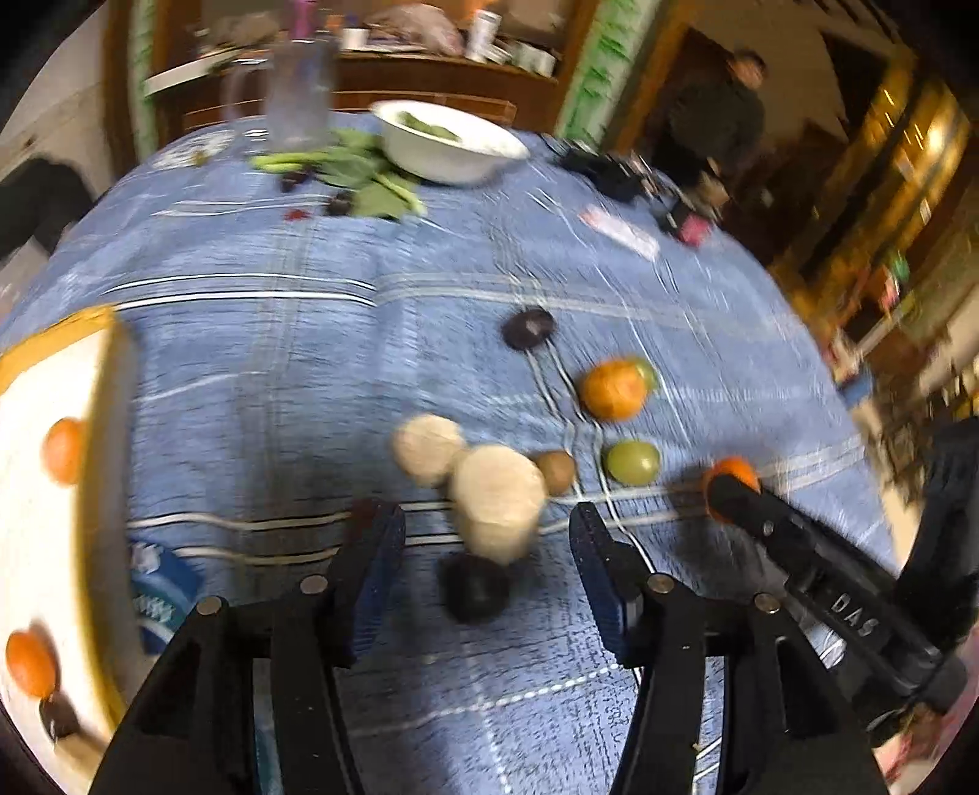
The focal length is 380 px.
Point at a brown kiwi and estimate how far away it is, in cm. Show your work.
Position in the image: (557, 473)
Edges: (548, 451), (568, 490)
Apparent span = sqrt((568 - 548)^2 + (490 - 451)^2) = 44 px
Actual span ≈ 1.9 cm
Depth = focal length * actual span / apparent span = 380 * 1.9 / 44 = 16.4 cm
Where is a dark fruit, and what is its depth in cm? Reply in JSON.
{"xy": [475, 587], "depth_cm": 12.2}
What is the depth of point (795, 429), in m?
0.239
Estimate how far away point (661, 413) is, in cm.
21.1
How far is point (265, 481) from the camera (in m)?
0.136
